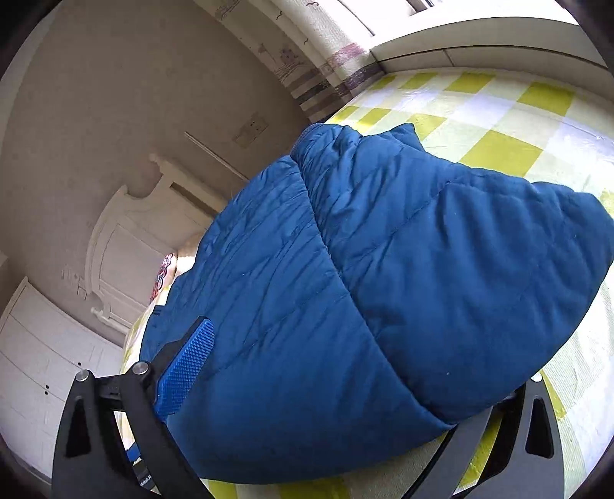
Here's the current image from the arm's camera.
**Distance, the spot at pixel (293, 138) to the spot at pixel (115, 230)? In centimeters, please.**
115.7 cm

**Give me the range from the camera to the spot at pixel (254, 134). In centimeters, please.**
102.7 cm

**As seen in the photo, which lies farther from the camera: the spot at pixel (293, 138) or the spot at pixel (372, 77)?**
the spot at pixel (293, 138)

**how far is the spot at pixel (372, 77) from the spot at pixel (303, 105) in real life
In centimeters, please.**
43.4 cm

